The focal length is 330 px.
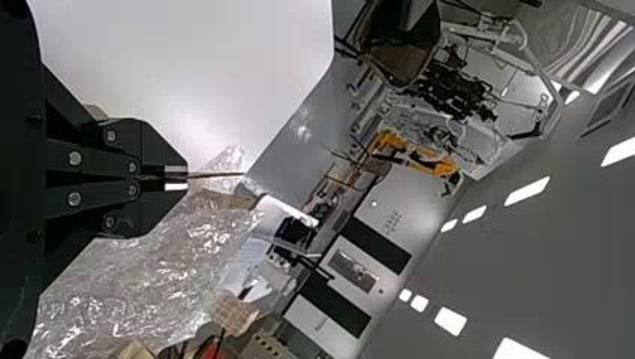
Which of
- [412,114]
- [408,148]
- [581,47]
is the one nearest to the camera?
[581,47]

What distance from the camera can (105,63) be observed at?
302 millimetres

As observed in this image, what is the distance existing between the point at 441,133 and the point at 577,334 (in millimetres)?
2366

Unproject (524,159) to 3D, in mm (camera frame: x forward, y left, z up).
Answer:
(6364, -4094, 377)

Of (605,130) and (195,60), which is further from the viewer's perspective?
(605,130)

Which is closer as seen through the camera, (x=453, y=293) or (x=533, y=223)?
(x=533, y=223)

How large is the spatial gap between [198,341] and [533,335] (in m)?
3.828

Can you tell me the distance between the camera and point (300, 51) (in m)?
0.557

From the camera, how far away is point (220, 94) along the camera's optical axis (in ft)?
1.493

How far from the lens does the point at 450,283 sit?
5.962 m

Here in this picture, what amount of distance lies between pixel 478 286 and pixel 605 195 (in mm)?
2145

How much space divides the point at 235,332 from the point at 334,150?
3.368 metres

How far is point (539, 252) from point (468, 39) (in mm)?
2542

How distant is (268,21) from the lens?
0.449 m

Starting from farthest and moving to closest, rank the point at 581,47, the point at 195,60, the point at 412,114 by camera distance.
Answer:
the point at 412,114 > the point at 581,47 > the point at 195,60

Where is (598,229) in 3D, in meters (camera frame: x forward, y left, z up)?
(2.993, -2.615, -0.480)

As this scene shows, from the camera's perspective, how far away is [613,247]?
8.757 feet

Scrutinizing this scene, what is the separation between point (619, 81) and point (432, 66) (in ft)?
10.205

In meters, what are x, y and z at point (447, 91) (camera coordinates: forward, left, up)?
(2.865, -1.145, 0.768)

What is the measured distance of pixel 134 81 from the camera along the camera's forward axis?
0.335 metres

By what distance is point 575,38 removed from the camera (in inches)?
145.64

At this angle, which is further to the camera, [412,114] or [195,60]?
[412,114]

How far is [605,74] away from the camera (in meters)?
3.954
